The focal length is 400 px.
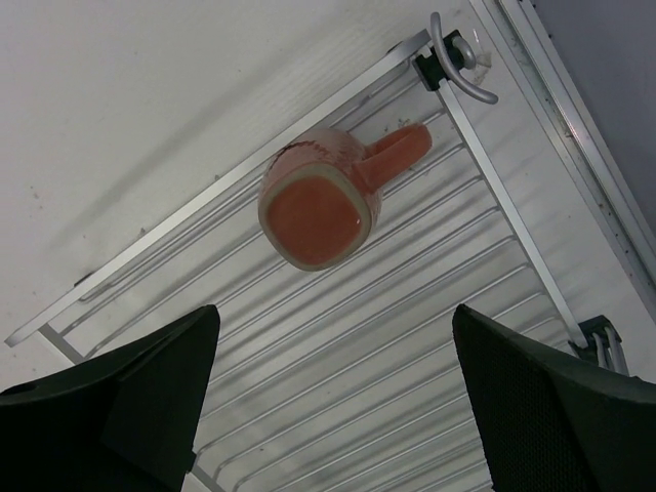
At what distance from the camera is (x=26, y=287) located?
0.33 meters

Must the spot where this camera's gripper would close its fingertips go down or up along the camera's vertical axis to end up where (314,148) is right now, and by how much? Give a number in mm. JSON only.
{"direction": "up", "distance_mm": 65}

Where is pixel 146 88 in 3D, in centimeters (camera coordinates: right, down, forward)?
(-13.3, -11.5, 28.0)

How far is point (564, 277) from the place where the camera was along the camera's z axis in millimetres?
324

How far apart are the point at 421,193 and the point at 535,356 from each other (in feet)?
0.72

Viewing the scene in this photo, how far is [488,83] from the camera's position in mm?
277

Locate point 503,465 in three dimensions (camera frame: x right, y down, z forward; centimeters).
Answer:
(4.3, 5.5, 10.3)

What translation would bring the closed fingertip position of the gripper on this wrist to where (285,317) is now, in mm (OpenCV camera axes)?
(-41, 36, 189)

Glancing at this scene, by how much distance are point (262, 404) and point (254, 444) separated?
0.05 metres

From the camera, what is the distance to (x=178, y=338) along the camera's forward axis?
0.11 metres

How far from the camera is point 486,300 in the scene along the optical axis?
0.33 m

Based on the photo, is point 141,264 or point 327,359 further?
point 327,359

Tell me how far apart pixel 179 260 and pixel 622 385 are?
1.003 ft

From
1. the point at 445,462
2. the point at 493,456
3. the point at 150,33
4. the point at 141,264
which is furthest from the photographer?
the point at 445,462

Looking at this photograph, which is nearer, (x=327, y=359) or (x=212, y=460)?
(x=327, y=359)

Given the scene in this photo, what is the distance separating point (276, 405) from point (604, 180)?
33.9 cm

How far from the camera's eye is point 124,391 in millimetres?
86

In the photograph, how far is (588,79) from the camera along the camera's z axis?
0.29 meters

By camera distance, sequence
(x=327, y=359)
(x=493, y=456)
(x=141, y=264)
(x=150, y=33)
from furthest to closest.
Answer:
(x=327, y=359), (x=141, y=264), (x=150, y=33), (x=493, y=456)

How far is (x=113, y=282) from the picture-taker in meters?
0.33

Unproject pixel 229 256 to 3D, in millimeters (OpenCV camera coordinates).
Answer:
(-85, 3, 320)

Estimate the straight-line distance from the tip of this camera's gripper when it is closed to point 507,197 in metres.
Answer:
0.14

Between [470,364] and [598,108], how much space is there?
26.9 centimetres

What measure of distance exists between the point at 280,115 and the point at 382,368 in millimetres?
226

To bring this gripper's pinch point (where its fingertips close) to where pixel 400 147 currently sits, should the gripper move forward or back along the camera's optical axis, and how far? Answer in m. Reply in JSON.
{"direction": "forward", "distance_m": 0.040}

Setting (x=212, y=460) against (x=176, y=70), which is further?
(x=212, y=460)

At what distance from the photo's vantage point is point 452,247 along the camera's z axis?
0.32 meters
